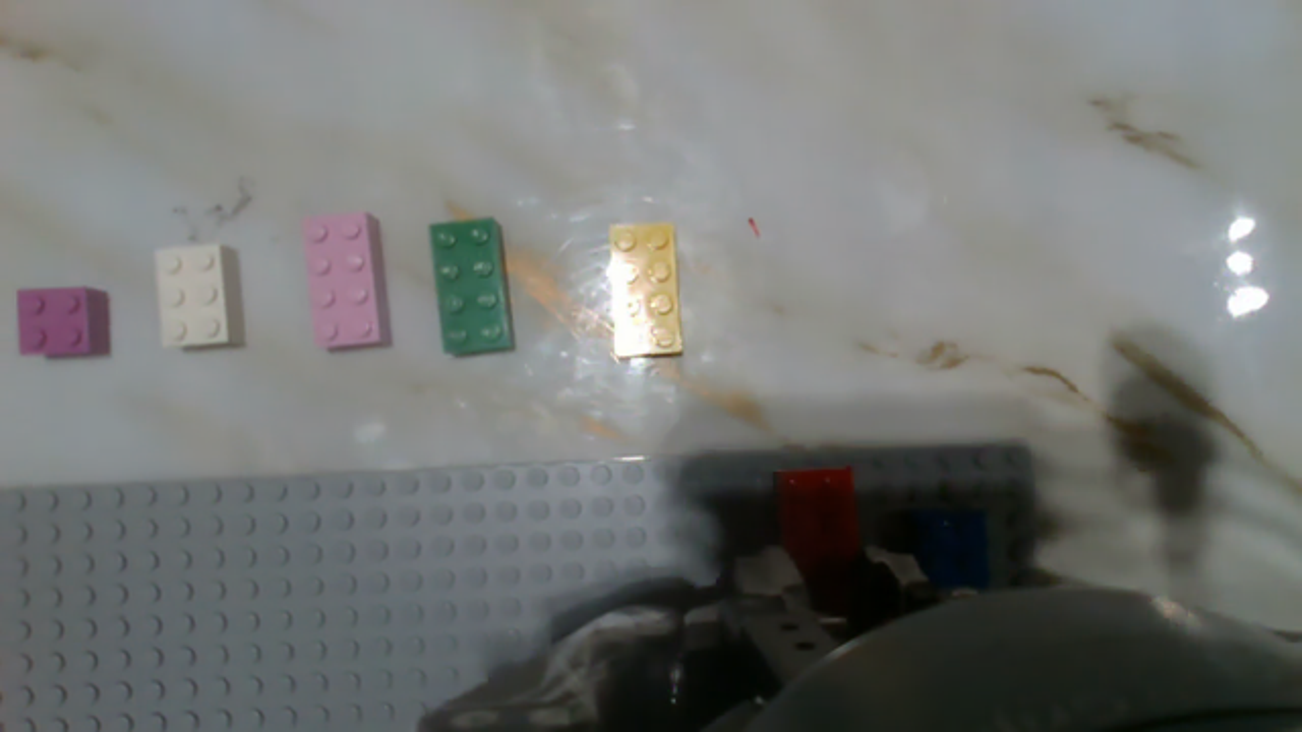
The side of the image the green brick located at x=462, y=240 must move toward to reach the baseplate is the left.
Answer: to be horizontally centred in the photo, the pink brick located at x=340, y=236 moves right.
Vertical direction of the green brick located at x=462, y=240 from the baseplate in the frame: up
Sliding the baseplate over to the pink brick located at x=340, y=236 would move it in the image in this vertical direction: up.
